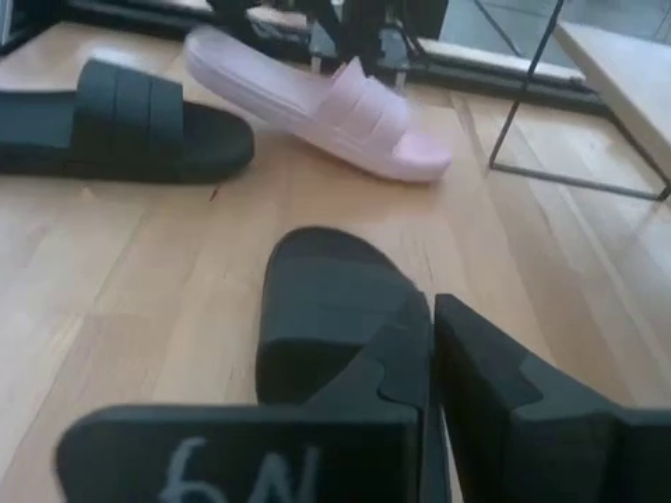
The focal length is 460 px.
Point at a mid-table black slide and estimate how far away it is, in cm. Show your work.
Location: (115, 130)
Endpoints: (91, 177), (98, 60)
Size in pixels = sqrt((98 - 91)**2 + (177 - 60)**2) = 117 px
Physical size ~ 8.6 cm
Depth = focal length * physical size / size in pixels = 460 * 8.6 / 117 = 33.8 cm
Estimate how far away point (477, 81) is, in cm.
60.2
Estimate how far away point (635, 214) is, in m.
0.458
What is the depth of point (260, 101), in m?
0.377
